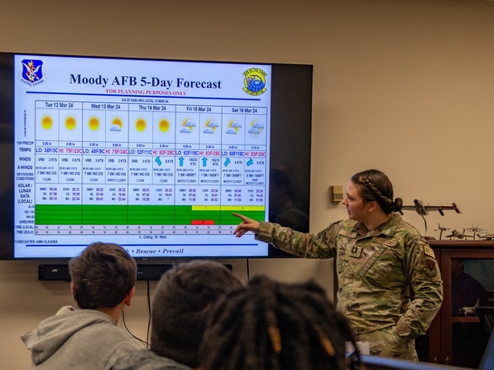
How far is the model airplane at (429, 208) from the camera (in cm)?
392.0
